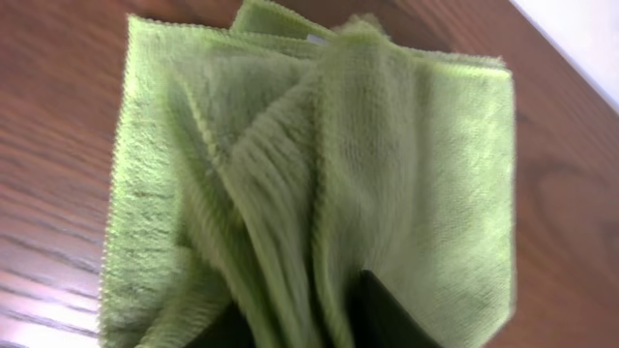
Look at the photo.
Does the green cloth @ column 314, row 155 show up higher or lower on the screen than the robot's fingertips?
Higher.
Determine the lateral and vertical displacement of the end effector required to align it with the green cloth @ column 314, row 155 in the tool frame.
Right by 0.2 centimeters, up by 2.1 centimeters.
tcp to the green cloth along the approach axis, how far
About 5.3 centimeters.
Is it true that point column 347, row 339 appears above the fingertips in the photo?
No.
